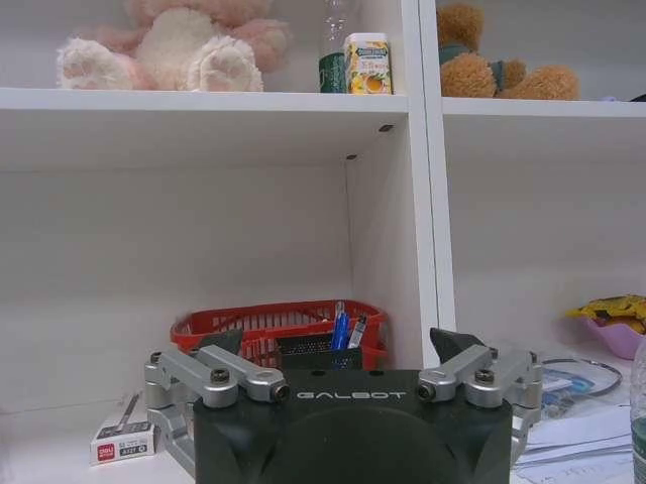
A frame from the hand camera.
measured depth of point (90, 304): 54.6 centimeters
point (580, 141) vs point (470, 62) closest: Point (470, 62)
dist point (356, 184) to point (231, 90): 24.9 centimeters
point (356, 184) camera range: 57.5 centimeters
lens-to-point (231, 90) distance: 37.8 centimeters
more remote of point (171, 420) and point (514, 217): Point (514, 217)
